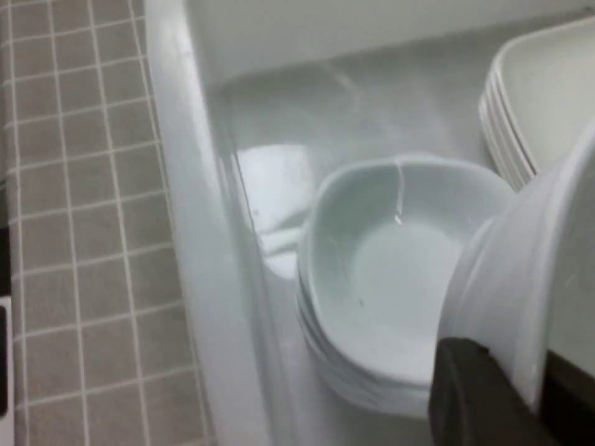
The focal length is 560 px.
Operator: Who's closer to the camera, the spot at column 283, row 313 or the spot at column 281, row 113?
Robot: Going with the spot at column 283, row 313.
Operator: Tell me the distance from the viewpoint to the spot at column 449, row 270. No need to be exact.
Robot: Depth: 316 millimetres.
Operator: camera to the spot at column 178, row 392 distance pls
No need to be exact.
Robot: 384 millimetres, roughly.
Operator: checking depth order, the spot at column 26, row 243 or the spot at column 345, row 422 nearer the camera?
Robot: That would be the spot at column 345, row 422.
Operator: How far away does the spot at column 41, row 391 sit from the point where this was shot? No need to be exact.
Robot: That's 388 millimetres.
